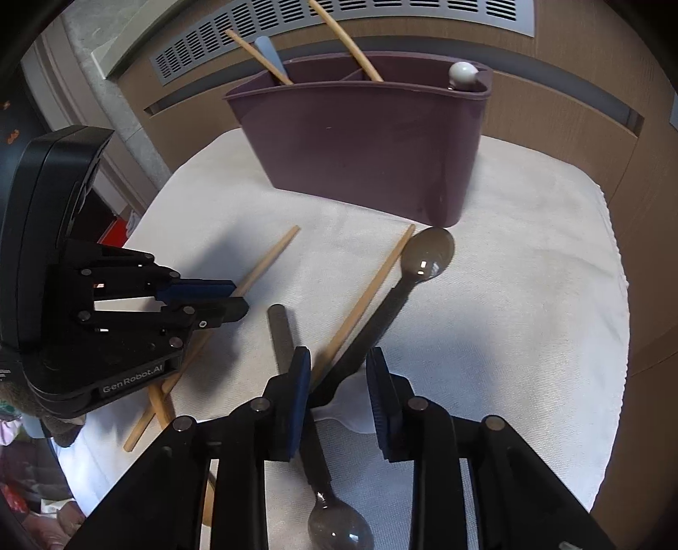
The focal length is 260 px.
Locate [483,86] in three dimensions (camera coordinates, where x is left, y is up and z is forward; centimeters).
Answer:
(-7.7, 10.6, 9.0)

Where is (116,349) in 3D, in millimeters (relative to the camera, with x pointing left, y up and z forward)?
(95, -27, 80)

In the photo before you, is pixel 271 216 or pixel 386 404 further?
pixel 271 216

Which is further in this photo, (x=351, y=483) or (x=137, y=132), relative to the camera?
(x=137, y=132)

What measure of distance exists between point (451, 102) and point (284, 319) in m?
0.153

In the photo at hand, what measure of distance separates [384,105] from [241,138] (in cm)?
30.7

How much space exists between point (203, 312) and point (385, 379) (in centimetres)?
10.9

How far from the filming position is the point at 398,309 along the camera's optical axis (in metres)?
0.151

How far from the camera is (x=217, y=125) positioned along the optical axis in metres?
0.382

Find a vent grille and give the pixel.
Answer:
[363,10]

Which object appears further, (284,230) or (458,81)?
(284,230)

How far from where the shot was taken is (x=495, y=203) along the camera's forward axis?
0.176m

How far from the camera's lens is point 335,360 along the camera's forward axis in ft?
0.472

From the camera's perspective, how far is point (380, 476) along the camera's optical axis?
0.351 ft

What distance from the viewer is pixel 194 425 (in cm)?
6.4

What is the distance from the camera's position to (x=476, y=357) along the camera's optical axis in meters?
0.126

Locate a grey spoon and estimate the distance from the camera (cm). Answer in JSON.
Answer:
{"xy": [425, 254], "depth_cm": 16.4}

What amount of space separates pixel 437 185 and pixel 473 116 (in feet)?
0.175

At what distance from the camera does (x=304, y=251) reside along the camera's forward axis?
0.615 ft
